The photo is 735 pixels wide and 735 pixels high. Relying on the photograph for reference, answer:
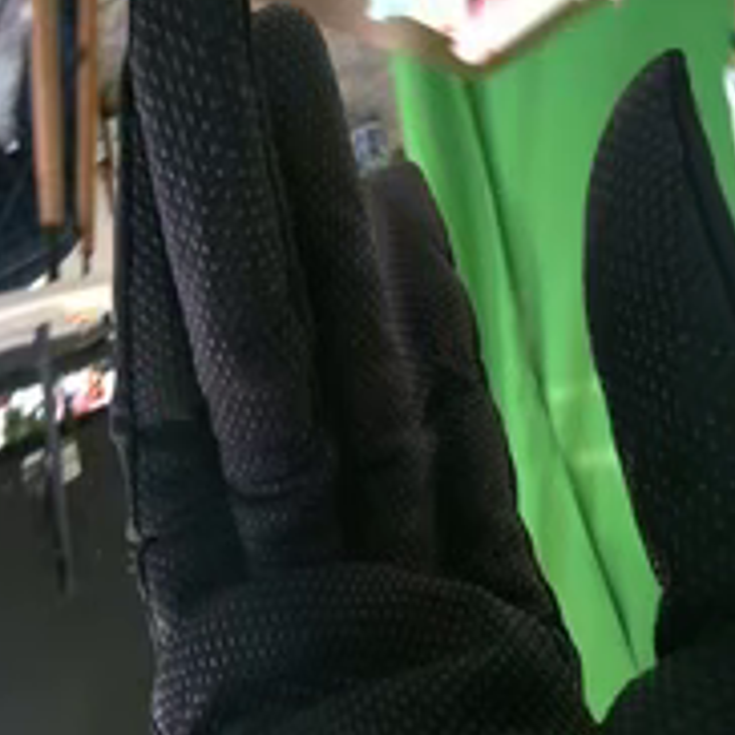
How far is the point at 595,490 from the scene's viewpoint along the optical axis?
1170 millimetres

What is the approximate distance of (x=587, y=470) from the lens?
117.8cm

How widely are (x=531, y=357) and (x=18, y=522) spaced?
1.137 m

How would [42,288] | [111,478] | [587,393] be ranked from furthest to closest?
[587,393], [111,478], [42,288]

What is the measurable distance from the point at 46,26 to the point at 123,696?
2.010ft

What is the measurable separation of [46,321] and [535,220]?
1076 mm

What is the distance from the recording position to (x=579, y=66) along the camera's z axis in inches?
43.31

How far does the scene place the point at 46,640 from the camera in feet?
2.216

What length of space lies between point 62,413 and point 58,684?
23.2cm

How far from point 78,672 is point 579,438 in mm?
1118

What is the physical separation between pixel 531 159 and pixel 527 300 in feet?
0.690

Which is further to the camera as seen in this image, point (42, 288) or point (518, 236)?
point (518, 236)

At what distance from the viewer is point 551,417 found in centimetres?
122.6

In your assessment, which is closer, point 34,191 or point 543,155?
point 34,191

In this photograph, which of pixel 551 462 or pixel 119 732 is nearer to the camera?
pixel 119 732

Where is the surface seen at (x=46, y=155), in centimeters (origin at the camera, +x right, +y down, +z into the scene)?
(-50.8, -18.9, 70.4)

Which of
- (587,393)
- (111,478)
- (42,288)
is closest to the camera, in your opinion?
(42,288)

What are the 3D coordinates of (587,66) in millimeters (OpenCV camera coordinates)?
(528, -406, 1088)

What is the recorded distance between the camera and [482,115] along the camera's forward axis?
1.287 metres

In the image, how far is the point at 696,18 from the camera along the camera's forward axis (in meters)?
0.937

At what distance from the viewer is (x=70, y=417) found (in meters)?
0.734

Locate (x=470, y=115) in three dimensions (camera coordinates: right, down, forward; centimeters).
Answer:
(30.0, -41.4, 132.4)

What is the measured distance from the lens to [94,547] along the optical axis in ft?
2.424
